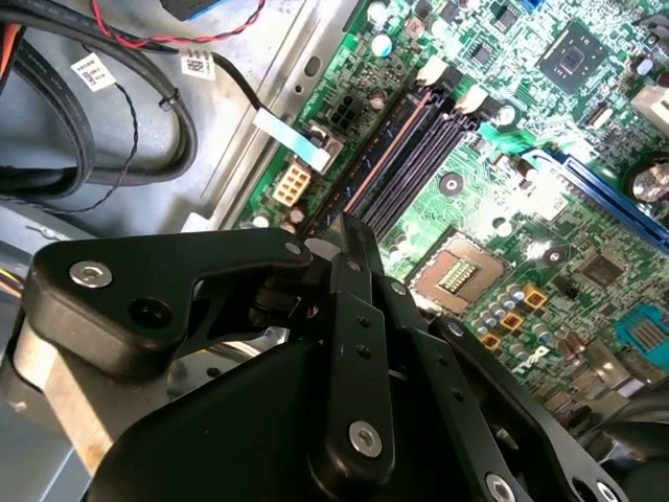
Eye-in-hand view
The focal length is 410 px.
| farther object (the point at [522, 199] | the point at [587, 480]) | the point at [522, 199] |
| distance camera to the point at [451, 406] | 77 millimetres |
| the point at [441, 191] distance from viewpoint | 207 millimetres |
| distance camera to the point at [441, 120] | 183 millimetres |
| lens-to-point at [619, 139] distance | 196 millimetres |
